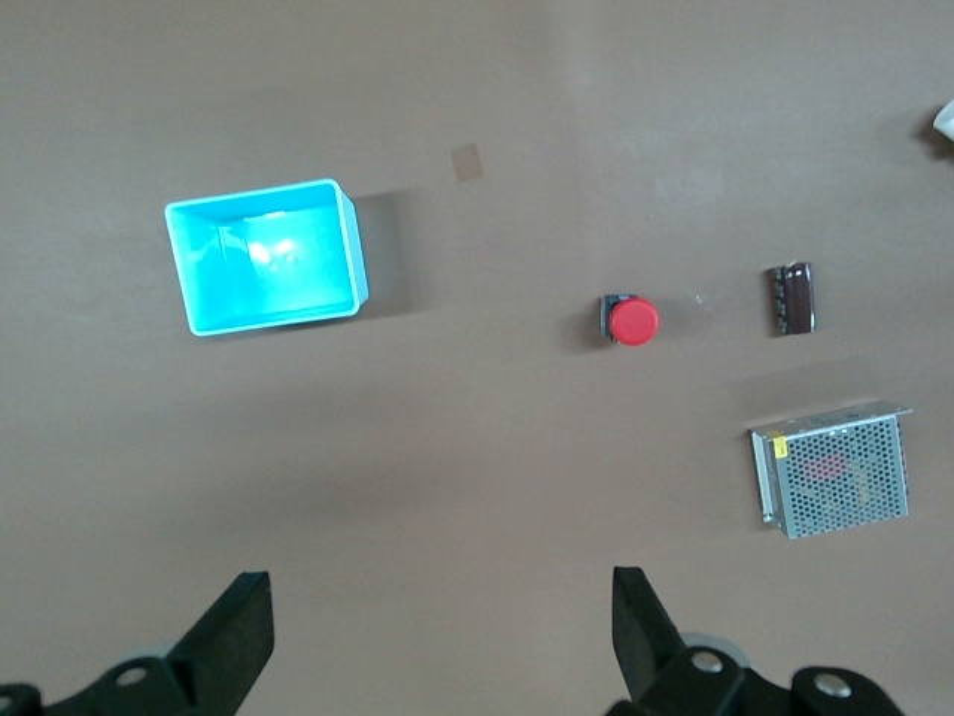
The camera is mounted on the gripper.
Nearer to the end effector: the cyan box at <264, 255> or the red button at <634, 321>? red button
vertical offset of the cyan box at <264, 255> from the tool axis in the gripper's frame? 13.0 cm up
